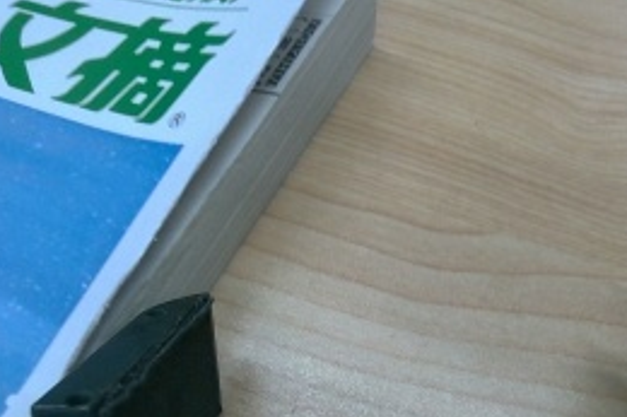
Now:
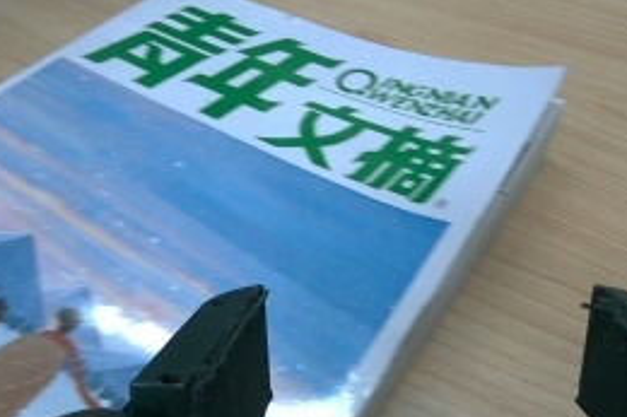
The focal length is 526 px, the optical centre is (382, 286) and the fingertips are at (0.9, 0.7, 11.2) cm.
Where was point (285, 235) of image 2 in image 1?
out of view
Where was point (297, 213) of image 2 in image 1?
out of view
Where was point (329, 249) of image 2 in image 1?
[11, 209]
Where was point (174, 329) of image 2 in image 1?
out of view
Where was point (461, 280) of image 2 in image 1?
[241, 229]
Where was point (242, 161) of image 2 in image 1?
out of view
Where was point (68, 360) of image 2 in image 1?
out of view
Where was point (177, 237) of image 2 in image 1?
out of view
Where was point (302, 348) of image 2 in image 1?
out of view
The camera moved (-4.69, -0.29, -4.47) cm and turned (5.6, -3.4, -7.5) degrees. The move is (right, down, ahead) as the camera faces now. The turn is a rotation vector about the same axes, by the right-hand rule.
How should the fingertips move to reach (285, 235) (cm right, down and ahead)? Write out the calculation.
Match in image 1: out of view, so can't triangulate
Depth by eye ≈ 15.1 cm
Right of the camera = (x - centre x) × depth / focal length = (285 - 382) × 15.1 / 526 = -2.8 cm
Down from the camera = (y - centre y) × depth / focal length = (235 - 286) × 15.1 / 526 = -1.5 cm
From the fingertips = (right, down, depth) - fingertips = (-2.8, -1.5, 15.1) - (0.9, 0.7, 11.2) = (-3.7, -2.2, 3.9) cm
Between the fingers? no
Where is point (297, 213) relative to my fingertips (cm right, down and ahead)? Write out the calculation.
Match in image 1: out of view, so can't triangulate
Depth by eye ≈ 15.6 cm
Right of the camera = (x - centre x) × depth / focal length = (297 - 382) × 15.6 / 526 = -2.5 cm
Down from the camera = (y - centre y) × depth / focal length = (213 - 286) × 15.6 / 526 = -2.2 cm
From the fingertips = (right, down, depth) - fingertips = (-2.5, -2.2, 15.6) - (0.9, 0.7, 11.2) = (-3.4, -2.9, 4.4) cm
Between the fingers? no
